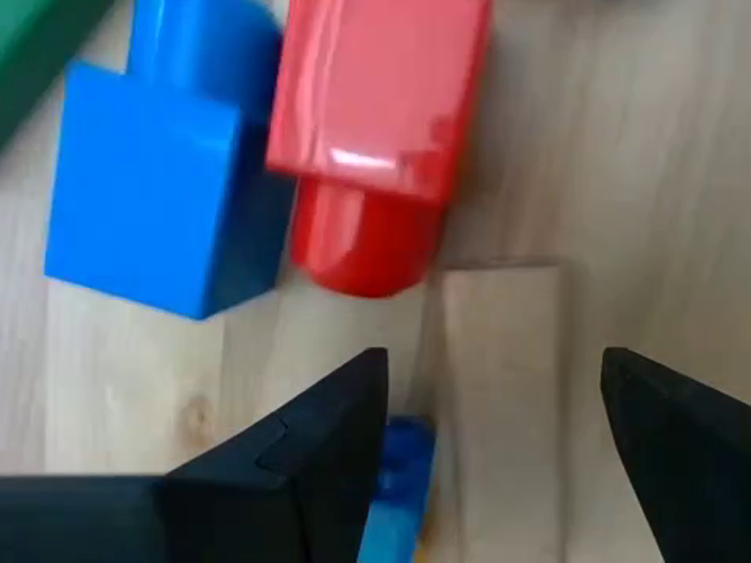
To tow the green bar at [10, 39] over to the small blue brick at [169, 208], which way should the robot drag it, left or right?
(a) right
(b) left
(a) right
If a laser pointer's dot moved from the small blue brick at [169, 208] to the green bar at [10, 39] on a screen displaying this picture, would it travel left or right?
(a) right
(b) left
(b) left
